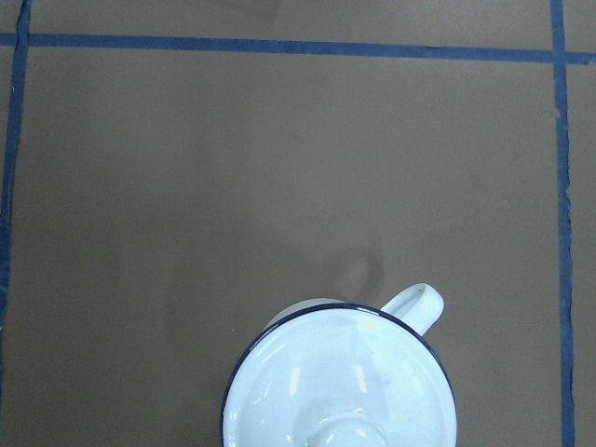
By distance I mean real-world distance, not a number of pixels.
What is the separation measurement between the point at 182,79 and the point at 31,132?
0.114m

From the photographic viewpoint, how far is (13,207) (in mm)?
305

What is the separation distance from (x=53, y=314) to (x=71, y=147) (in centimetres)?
11.8

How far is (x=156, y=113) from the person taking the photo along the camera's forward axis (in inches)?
12.28

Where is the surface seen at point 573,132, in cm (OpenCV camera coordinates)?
(20.3, -6.8, 31.8)

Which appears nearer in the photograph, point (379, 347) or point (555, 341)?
point (379, 347)

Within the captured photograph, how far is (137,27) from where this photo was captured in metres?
0.316

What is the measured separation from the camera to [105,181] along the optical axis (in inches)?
12.10

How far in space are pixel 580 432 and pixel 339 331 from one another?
0.233m

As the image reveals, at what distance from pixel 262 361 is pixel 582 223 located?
0.261m

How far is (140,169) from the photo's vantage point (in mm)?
309

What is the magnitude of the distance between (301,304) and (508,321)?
0.489 ft

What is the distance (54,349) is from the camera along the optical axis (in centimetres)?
29.9

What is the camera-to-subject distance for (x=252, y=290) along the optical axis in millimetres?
305

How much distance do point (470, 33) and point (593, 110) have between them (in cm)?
10.8

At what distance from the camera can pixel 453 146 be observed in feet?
1.035

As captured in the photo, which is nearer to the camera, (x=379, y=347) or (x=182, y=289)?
(x=379, y=347)

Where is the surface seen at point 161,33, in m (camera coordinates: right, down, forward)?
(-0.100, -0.140, 0.316)

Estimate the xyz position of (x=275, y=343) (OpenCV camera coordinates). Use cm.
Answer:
(-1.0, 5.4, 19.7)

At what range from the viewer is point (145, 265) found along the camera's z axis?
304mm
